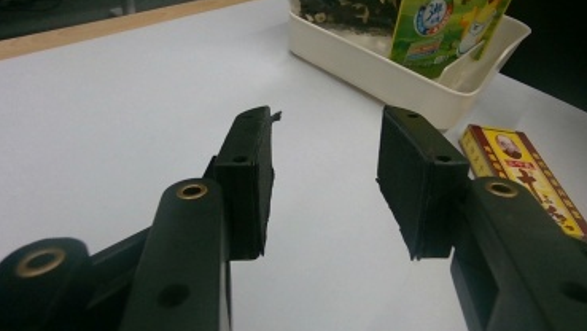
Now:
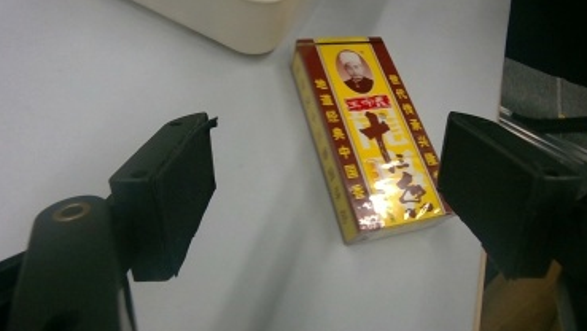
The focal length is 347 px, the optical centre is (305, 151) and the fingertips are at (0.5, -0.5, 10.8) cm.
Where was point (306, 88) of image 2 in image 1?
[475, 151]
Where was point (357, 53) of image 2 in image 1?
[508, 137]
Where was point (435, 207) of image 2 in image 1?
[574, 229]
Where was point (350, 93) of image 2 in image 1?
[507, 157]
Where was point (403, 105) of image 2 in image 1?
[544, 170]
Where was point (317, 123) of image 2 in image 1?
[485, 170]
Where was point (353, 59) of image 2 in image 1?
[507, 140]
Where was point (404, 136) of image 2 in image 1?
[547, 186]
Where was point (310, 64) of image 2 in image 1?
[479, 138]
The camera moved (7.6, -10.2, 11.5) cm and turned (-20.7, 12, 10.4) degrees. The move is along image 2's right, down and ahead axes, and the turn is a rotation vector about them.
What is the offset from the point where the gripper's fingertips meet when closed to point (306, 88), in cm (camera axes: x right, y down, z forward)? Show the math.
Same point in image 1: (475, 151)
Lens distortion: small
Without the rotation = (475, 151) rotated by (20.7, -12, -10.4) degrees = (387, 0)
Parallax in y = 0 - 88 = -88 px
Pixels from centre = 0 - 151 = -151 px
Depth = (focal length * move down - pixels from centre * move ahead) / parallax = (347 * (-10.2) - (-151) * 11.5) / (-88) = (-3539.4 - (-1736.5)) / (-88) = -1802.9 / (-88) = 20.5 cm
Right of the camera = (x - centre x) * depth / focal length = (306 - 305) * 20.5 / 347 = 0.1 cm
Down from the camera = (y - centre y) * depth / focal length = (88 - 151) * 20.5 / 347 = -3.7 cm
From the fingertips = (right, down, depth) - fingertips = (0.1, -3.7, 20.5) - (0.5, -0.5, 10.8) = (-0.4, -3.2, 9.7) cm
Is that point where the fingertips would close? no
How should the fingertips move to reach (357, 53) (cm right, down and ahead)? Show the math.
Same point in image 1: (508, 137)
Lens distortion: small
Without the rotation = (508, 137) rotated by (20.7, -12, -10.4) degrees = (417, -20)
Parallax in y = -20 - 53 = -73 px
Pixels from centre = -20 - 151 = -171 px
Depth = (focal length * move down - pixels from centre * move ahead) / parallax = (347 * (-10.2) - (-171) * 11.5) / (-73) = (-3539.4 - (-1966.5)) / (-73) = -1572.9 / (-73) = 21.5 cm
Right of the camera = (x - centre x) * depth / focal length = (357 - 305) * 21.5 / 347 = 3.2 cm
Down from the camera = (y - centre y) * depth / focal length = (53 - 151) * 21.5 / 347 = -6.1 cm
From the fingertips = (right, down, depth) - fingertips = (3.2, -6.1, 21.5) - (0.5, -0.5, 10.8) = (2.7, -5.6, 10.7) cm
Is that point where the fingertips would close? no
